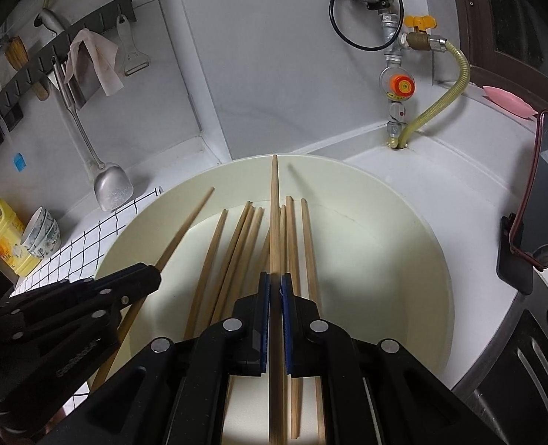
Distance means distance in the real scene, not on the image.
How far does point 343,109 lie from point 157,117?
0.380m

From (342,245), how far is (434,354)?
0.130 metres

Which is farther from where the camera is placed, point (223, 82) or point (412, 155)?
point (412, 155)

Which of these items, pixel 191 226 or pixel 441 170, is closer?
pixel 191 226

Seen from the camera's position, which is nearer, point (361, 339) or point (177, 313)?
point (361, 339)

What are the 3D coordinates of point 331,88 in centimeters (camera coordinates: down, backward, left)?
(-18.9, -27.4, -8.1)

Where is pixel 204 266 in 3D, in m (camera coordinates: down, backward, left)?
(0.044, -0.218, 0.070)

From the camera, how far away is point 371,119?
0.333 m

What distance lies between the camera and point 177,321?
18.1cm

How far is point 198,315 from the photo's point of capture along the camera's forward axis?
182mm

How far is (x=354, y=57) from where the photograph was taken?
0.823 feet

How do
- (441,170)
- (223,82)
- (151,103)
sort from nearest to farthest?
(223,82)
(441,170)
(151,103)

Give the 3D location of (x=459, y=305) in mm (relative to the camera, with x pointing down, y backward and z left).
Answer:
(77, -151, -176)

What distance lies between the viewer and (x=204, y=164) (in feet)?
1.430

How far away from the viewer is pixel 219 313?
0.176 meters

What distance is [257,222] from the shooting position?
244 millimetres

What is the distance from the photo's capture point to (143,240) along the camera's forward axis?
0.218m

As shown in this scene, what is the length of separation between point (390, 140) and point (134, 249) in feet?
1.324

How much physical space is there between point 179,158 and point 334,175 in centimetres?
39.5

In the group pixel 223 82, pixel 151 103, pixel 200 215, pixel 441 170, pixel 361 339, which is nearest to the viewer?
pixel 361 339

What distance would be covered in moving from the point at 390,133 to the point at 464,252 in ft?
0.734

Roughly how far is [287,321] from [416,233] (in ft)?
0.390

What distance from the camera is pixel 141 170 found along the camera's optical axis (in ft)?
1.487
